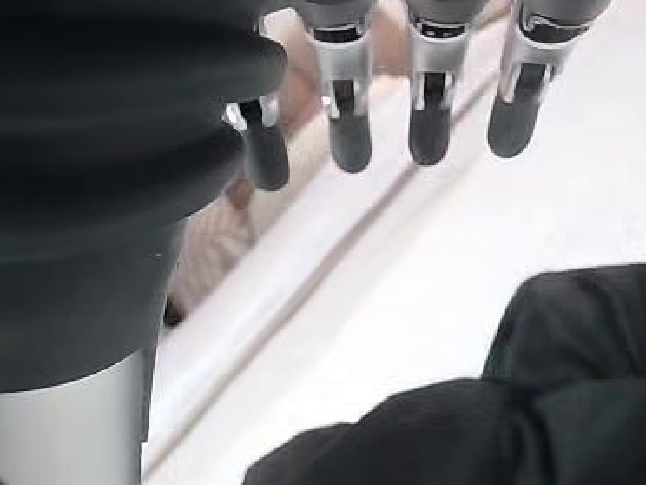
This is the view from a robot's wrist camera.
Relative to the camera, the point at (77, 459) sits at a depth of 93 mm.
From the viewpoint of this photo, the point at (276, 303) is 786 mm away.
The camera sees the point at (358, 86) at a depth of 163 mm.
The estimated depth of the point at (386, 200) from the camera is 748 mm.
